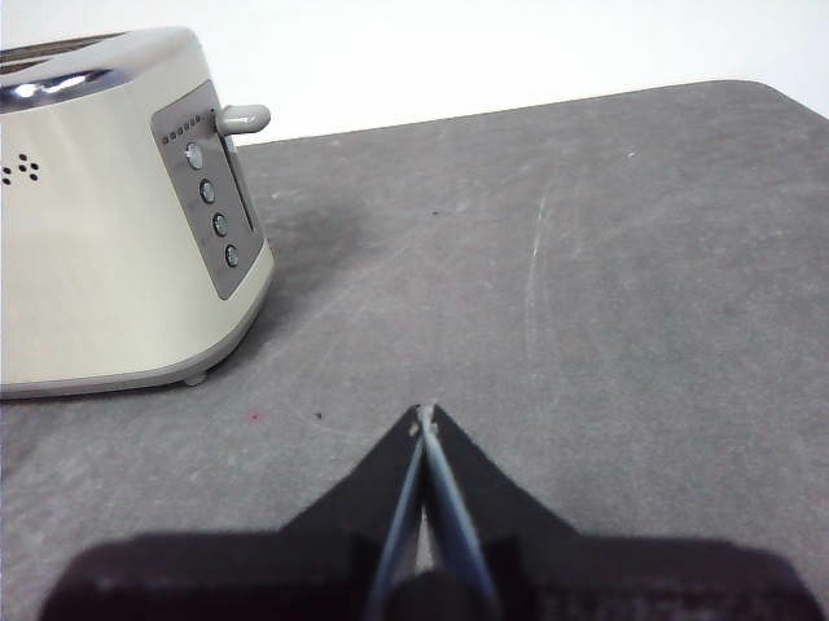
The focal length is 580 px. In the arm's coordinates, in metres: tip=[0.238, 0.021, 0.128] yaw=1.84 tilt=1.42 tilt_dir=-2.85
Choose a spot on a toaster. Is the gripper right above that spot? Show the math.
Toaster: at (139, 259)
Where the gripper would land: below the picture
Error right in the picture: about -0.153 m
Error up in the picture: about 0.183 m
Picture right, in the arm's axes = (cos(yaw), sin(yaw)) = (cos(1.84), sin(1.84)) = (-0.266, 0.964)
Picture up, in the arm's axes = (-sin(yaw), cos(yaw)) = (-0.964, -0.266)
Move = error right * picture right + error up * picture up = -0.153 * (-0.266, 0.964) + 0.183 * (-0.964, -0.266) = (-0.136, -0.196) m
New position = tip + move = (0.238, 0.021) + (-0.136, -0.196) = (0.102, -0.175) m
Length of the move = sqrt((-0.136)^2 + (-0.196)^2) = 0.239 m
Lined up (within 0.02 m)? 0.239 >= 0.02, so no
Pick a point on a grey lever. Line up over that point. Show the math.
Grey lever: at (237, 119)
Where the gripper would land: below the picture
Error right in the picture: about -0.109 m
Error up in the picture: about 0.259 m
Picture right, in the arm's axes = (cos(yaw), sin(yaw)) = (cos(1.84), sin(1.84)) = (-0.266, 0.964)
Picture up, in the arm's axes = (-sin(yaw), cos(yaw)) = (-0.964, -0.266)
Move = error right * picture right + error up * picture up = -0.109 * (-0.266, 0.964) + 0.259 * (-0.964, -0.266) = (-0.221, -0.174) m
New position = tip + move = (0.238, 0.021) + (-0.221, -0.174) = (0.017, -0.153) m
Length of the move = sqrt((-0.221)^2 + (-0.174)^2) = 0.281 m
Lined up before moving (within 0.02 m)? 0.281 >= 0.02, so no
